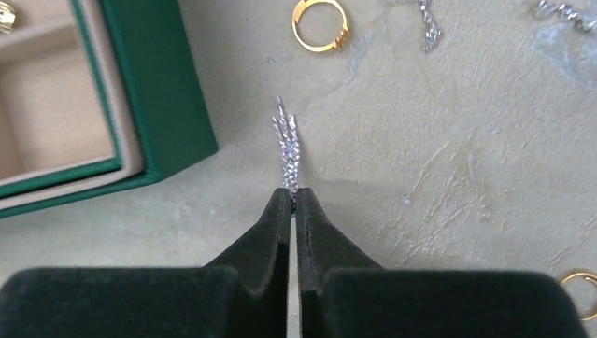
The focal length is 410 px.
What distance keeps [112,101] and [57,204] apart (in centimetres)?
3.7

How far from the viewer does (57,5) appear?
126mm

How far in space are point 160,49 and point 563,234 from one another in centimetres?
17.1

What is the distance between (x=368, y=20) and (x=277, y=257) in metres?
0.109

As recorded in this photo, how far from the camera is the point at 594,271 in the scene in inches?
6.54

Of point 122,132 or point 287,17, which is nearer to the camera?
point 122,132

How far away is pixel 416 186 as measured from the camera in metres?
0.167

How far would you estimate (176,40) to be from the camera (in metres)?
0.153

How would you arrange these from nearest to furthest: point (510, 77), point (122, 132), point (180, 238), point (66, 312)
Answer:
point (66, 312), point (122, 132), point (510, 77), point (180, 238)

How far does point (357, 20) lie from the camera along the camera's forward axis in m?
0.157

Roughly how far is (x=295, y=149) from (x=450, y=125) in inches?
2.49

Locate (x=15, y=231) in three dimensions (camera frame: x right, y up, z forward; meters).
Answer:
(-0.134, -0.029, 0.191)

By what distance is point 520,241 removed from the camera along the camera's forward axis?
0.548ft

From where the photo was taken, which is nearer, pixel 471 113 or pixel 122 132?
pixel 122 132

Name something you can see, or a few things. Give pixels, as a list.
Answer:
- gold ring [320,22]

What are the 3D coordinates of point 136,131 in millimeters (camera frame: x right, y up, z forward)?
(-46, 11, 114)

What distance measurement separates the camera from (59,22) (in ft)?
0.376

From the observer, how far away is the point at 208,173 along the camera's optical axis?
0.176m
